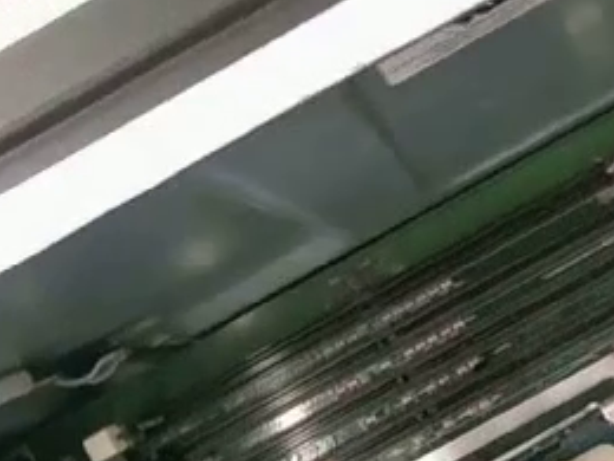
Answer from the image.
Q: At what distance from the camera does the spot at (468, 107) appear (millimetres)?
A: 169 mm
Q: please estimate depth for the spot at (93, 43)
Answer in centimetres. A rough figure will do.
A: 9 cm
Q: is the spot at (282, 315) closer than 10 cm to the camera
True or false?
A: False
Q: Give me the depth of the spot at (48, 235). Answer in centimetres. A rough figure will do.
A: 9 cm
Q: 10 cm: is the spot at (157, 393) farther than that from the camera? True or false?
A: True
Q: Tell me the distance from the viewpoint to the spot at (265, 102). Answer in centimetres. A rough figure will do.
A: 9 cm
